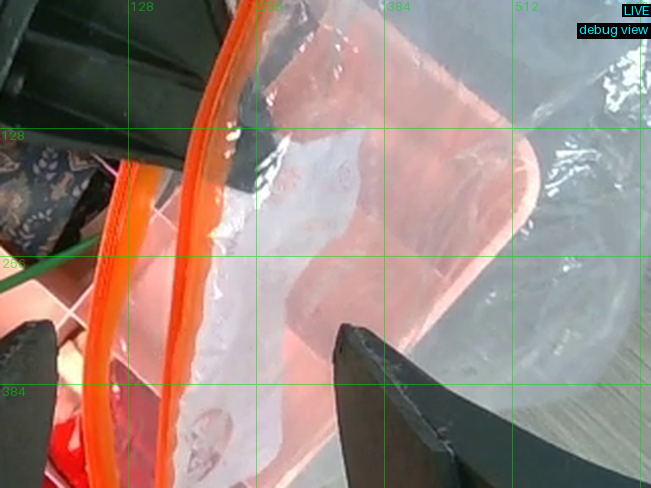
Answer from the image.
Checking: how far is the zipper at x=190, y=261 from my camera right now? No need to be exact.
roughly 19cm
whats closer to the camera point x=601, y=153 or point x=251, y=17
point x=251, y=17
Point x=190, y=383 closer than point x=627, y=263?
yes
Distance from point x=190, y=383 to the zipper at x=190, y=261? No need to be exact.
roughly 4cm
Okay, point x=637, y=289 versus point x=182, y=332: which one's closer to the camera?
point x=182, y=332
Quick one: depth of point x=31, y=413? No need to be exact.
roughly 12cm
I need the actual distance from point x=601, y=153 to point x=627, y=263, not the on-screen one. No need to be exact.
roughly 6cm
